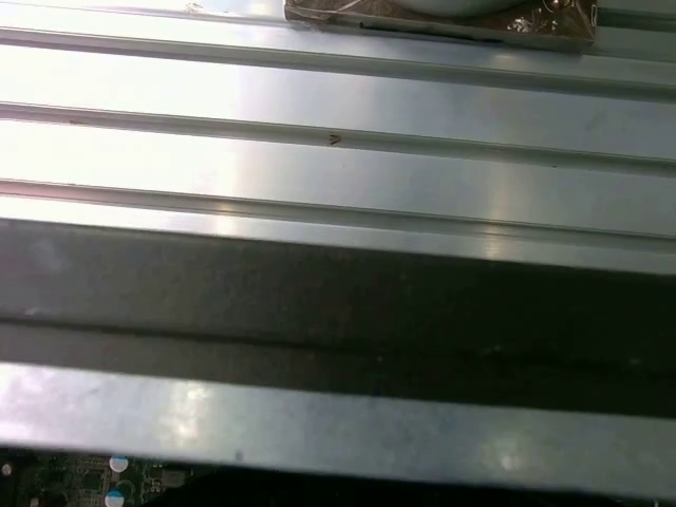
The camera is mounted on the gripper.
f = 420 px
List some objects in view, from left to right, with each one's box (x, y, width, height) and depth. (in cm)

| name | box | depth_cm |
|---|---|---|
| green circuit board | [13, 453, 198, 54] | 17.6 |
| brown wrapped box | [285, 0, 313, 51] | 20.7 |

